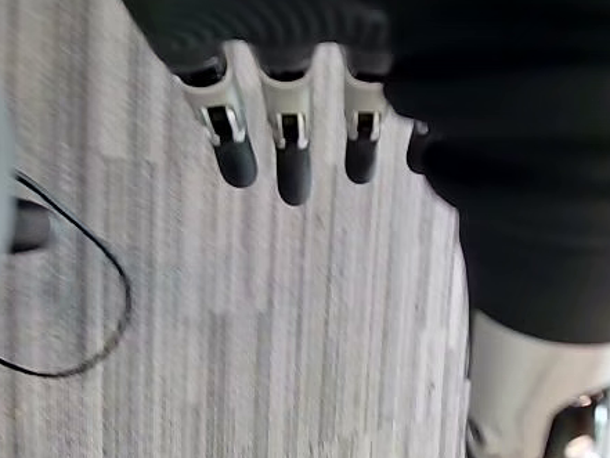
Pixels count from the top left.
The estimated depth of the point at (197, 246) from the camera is 601 millimetres.
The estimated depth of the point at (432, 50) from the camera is 56 millimetres.
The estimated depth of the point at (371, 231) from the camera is 746 millimetres.
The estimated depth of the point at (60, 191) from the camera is 525 millimetres.
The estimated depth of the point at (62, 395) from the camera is 535 millimetres.
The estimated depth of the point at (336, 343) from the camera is 725 millimetres.
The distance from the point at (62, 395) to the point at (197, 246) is 247 millimetres.
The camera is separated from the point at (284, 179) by 182 millimetres.
